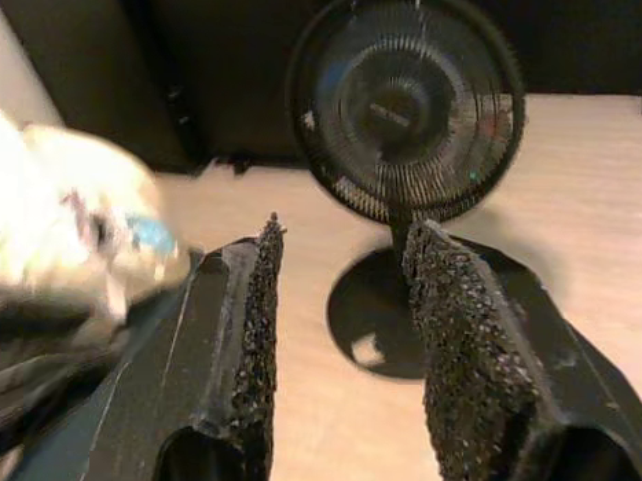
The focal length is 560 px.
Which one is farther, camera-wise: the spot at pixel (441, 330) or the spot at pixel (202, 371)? the spot at pixel (441, 330)
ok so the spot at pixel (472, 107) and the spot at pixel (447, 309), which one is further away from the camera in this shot the spot at pixel (472, 107)
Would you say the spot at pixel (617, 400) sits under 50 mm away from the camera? no
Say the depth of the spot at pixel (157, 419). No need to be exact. about 63 mm
